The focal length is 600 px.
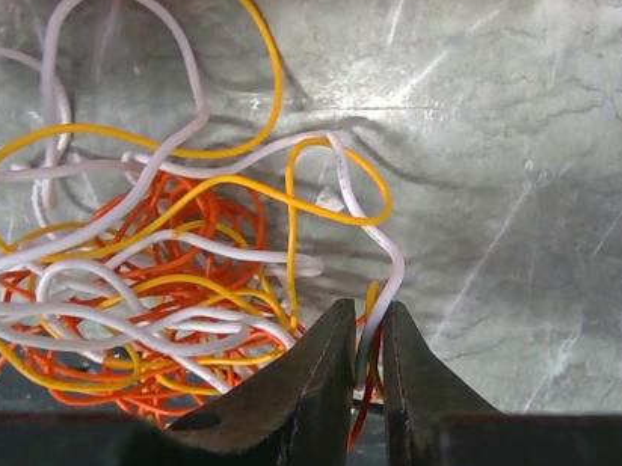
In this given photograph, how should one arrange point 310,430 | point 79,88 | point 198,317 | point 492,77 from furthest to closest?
point 79,88
point 198,317
point 492,77
point 310,430

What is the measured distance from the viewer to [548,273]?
157 millimetres

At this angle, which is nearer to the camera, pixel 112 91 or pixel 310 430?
pixel 310 430

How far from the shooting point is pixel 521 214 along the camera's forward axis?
0.153m

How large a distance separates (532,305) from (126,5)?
14.3 centimetres

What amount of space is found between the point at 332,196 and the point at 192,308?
0.050 meters

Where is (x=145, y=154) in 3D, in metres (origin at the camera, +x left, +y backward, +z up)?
(0.051, -0.194, 0.024)

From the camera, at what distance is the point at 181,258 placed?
0.594 ft

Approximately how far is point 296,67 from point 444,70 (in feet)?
0.133

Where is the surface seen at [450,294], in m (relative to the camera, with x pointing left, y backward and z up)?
(-0.041, -0.172, -0.018)

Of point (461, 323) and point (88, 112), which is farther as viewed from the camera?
point (88, 112)

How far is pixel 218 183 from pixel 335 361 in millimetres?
92

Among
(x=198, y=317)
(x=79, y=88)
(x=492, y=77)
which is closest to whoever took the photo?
(x=492, y=77)

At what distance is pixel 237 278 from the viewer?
0.614 feet

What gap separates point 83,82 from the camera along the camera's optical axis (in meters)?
0.192

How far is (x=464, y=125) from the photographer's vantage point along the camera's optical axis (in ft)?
0.491

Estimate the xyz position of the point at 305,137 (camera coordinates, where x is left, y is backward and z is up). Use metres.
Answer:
(0.001, -0.168, 0.027)

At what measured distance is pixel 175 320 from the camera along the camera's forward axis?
0.167m

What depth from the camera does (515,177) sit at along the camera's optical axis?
150 millimetres

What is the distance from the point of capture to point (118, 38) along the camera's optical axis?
0.180 metres

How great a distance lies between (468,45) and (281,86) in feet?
0.169

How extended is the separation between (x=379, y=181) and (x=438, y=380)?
0.268 ft

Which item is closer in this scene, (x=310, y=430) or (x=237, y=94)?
(x=310, y=430)
